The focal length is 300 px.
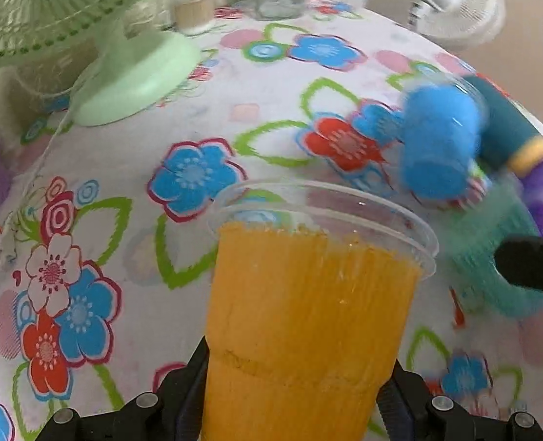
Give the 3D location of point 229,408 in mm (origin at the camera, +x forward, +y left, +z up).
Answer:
(67, 12, -49)

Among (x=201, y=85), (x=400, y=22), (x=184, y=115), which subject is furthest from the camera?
(x=400, y=22)

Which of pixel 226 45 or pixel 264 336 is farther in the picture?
pixel 226 45

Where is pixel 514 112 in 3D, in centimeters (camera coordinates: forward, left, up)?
(19.5, -21.6, 11.0)

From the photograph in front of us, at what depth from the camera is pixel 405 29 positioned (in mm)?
356

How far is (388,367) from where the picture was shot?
71 millimetres

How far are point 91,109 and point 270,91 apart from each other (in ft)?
0.642

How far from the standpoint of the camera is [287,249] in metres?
0.069

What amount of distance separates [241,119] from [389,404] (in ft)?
0.806

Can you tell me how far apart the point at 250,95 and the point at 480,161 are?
0.229m

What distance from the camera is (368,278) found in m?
0.067

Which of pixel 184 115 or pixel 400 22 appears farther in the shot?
pixel 400 22

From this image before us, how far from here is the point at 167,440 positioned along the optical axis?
5.6 centimetres

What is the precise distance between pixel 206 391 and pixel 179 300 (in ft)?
0.392

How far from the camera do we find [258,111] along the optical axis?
0.869ft

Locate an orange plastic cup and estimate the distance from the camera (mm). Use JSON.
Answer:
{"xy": [303, 329], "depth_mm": 65}

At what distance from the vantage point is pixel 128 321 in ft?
0.600

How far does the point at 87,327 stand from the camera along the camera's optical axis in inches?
7.16
